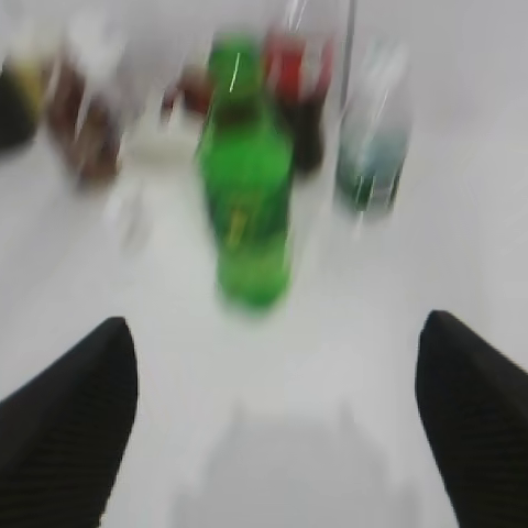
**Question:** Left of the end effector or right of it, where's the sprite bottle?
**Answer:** left

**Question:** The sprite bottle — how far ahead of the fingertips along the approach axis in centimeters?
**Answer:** 25 cm

